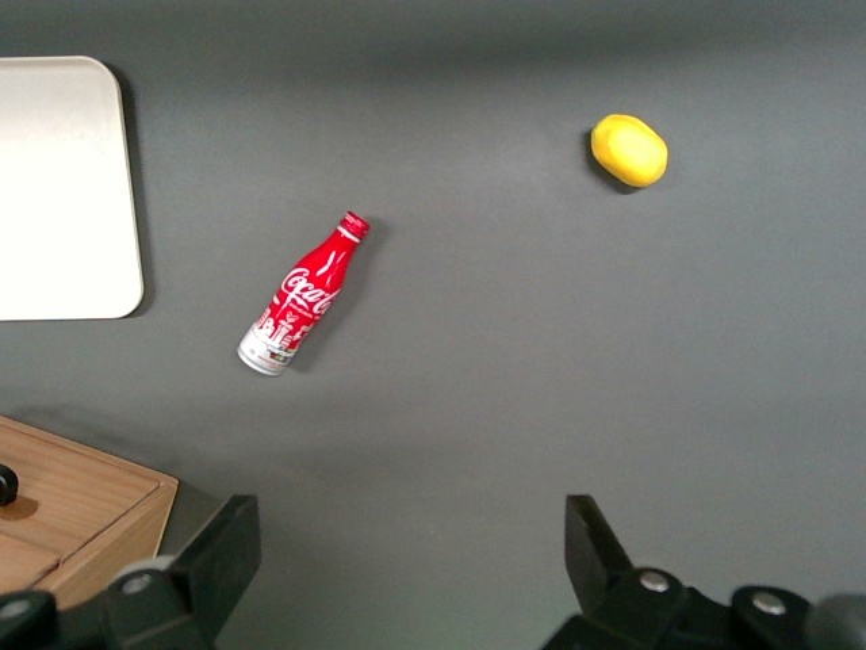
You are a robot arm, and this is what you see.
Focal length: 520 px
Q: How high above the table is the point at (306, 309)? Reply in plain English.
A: It's 5.0 cm up.
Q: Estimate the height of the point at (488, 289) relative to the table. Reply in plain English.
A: Its height is 0.0 cm.
